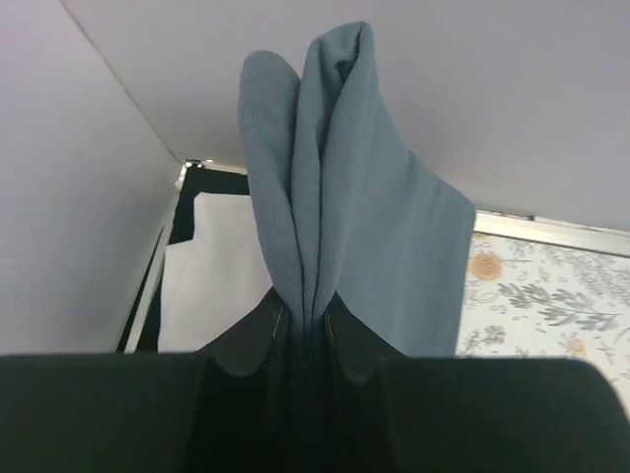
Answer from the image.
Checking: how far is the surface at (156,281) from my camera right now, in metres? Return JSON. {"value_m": 0.392}
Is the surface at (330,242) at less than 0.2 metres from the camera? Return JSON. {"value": true}
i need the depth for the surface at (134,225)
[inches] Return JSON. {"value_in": 14.4}
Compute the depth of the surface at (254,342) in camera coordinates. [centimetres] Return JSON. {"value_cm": 8.4}
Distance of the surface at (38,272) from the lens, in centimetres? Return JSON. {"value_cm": 26.0}
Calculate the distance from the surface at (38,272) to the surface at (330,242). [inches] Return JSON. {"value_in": 9.5}
